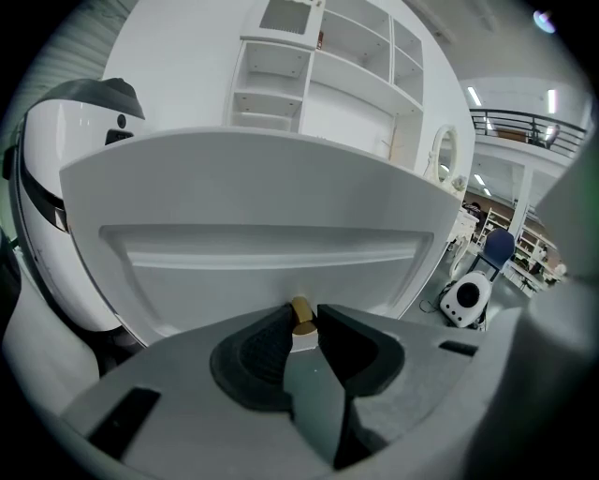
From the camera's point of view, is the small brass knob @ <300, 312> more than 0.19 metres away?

no

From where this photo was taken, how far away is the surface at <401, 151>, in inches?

Maybe 26.6 inches.

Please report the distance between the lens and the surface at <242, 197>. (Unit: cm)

It's 7.3 centimetres away.

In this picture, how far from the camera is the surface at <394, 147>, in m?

Around 0.698 metres.

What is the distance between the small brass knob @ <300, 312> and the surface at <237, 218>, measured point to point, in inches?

Straight line: 3.1 inches.

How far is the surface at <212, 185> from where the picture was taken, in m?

The camera is 0.067 metres from the surface at <212, 185>.

